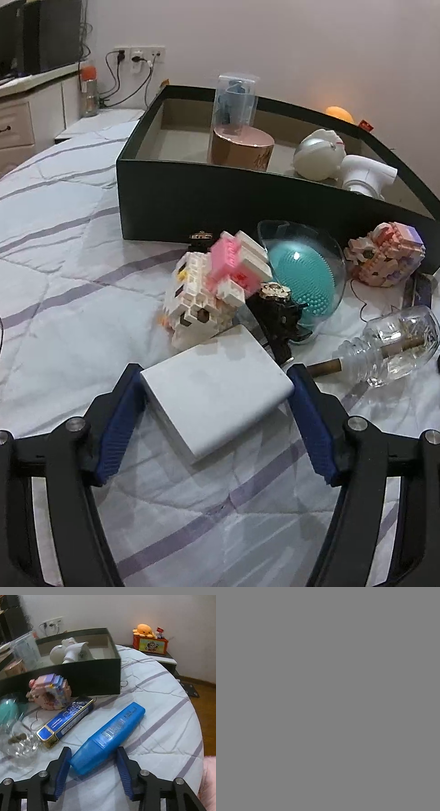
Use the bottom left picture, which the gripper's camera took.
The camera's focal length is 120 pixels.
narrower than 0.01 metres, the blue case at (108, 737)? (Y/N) N
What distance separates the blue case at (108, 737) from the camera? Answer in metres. around 0.112 metres
